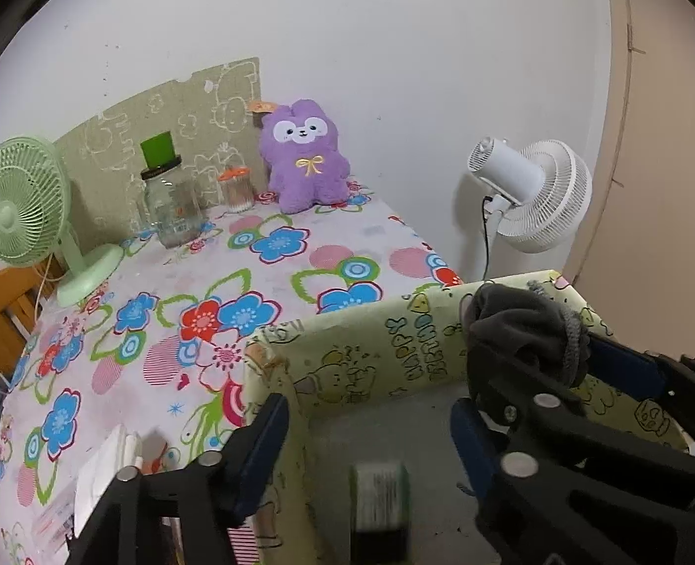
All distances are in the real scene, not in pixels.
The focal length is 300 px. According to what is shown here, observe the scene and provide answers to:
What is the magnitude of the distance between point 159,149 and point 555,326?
1.665ft

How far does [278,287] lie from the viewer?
1.092 ft

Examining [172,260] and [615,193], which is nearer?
[172,260]

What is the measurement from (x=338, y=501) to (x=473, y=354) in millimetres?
125

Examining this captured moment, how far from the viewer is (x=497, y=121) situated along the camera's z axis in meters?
0.636

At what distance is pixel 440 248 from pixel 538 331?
771 mm

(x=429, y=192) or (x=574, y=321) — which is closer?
(x=574, y=321)

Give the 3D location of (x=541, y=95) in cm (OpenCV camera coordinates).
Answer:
(51.5, -54.6, 60.1)

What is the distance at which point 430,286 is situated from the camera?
313 mm

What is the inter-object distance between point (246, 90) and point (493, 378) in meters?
0.595

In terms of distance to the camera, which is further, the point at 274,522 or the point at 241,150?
the point at 241,150

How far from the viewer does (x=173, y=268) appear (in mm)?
399

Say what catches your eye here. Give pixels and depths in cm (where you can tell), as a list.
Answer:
- glass jar (168, 209)
- yellow-green box (364, 351): 16.0 cm
- green fan (24, 198)
- green packet (377, 505)
- purple plush toy (305, 162): 45.9 cm

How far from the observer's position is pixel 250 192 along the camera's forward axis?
521mm

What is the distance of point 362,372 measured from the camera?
170 mm

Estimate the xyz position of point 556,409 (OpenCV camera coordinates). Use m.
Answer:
(0.051, 0.030, 0.057)

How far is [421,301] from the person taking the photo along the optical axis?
0.155 meters

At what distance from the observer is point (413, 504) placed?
5.64 inches
